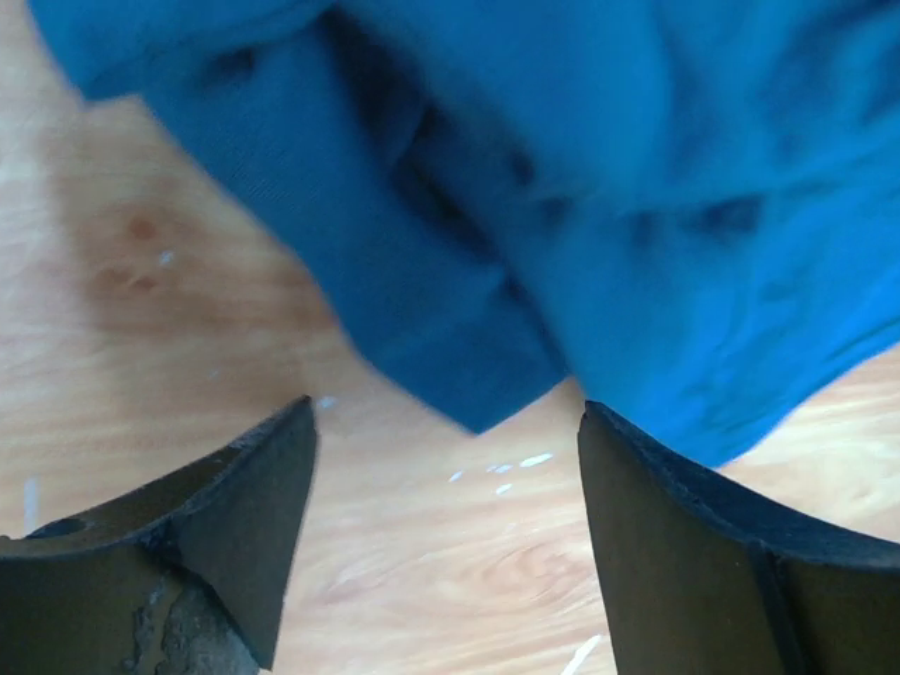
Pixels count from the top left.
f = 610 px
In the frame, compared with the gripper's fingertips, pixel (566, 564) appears lower.
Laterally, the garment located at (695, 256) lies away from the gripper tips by 7 cm right.
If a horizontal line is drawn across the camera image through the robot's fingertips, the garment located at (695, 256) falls above it.
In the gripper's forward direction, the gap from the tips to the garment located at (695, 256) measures 4 cm.
